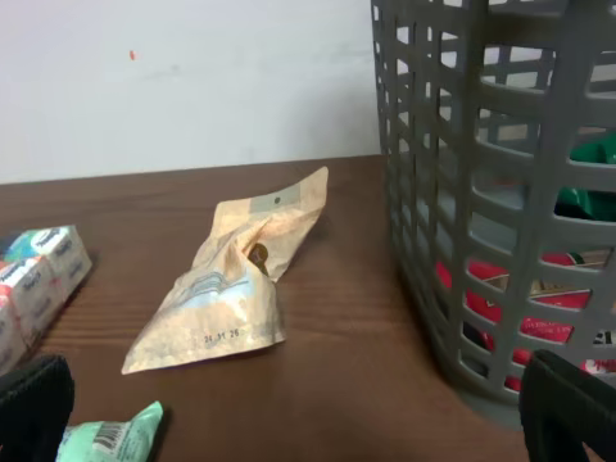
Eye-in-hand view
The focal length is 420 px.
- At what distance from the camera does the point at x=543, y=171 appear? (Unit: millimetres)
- About 157 mm.
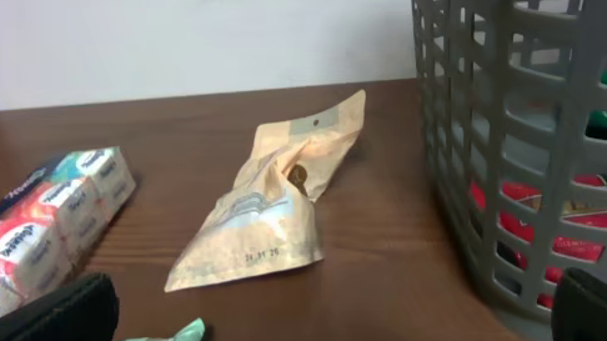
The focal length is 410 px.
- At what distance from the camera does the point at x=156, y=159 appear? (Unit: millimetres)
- About 493 mm.
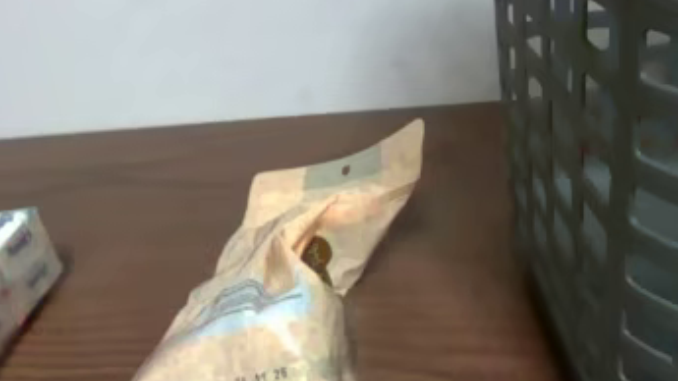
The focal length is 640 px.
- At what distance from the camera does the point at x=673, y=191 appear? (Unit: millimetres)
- About 175 mm.
